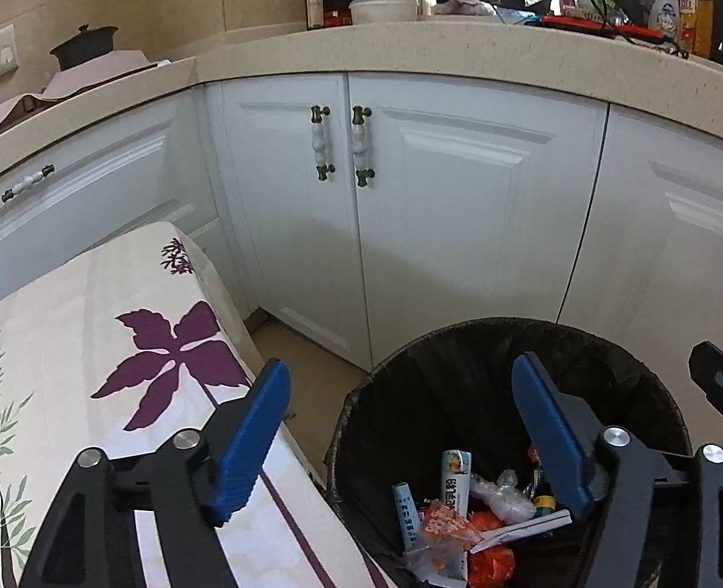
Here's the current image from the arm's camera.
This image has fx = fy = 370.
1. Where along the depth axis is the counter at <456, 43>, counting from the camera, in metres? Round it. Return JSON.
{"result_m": 0.31}
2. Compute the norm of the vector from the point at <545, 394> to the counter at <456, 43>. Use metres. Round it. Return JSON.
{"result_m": 0.37}
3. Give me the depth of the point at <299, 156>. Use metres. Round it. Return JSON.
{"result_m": 0.59}
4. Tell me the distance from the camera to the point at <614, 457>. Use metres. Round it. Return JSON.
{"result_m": 0.06}
